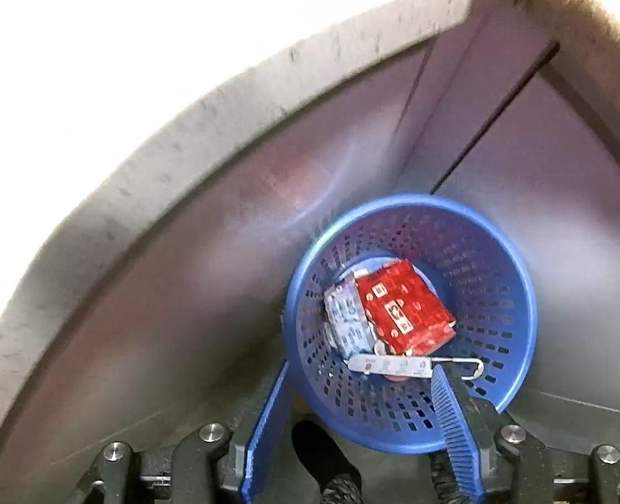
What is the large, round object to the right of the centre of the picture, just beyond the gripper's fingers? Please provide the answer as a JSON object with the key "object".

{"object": "blue perforated basket"}

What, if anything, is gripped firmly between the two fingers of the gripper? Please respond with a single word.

Nothing

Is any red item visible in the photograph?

Yes, there is.

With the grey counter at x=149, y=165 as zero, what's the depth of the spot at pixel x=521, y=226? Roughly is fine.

192 mm

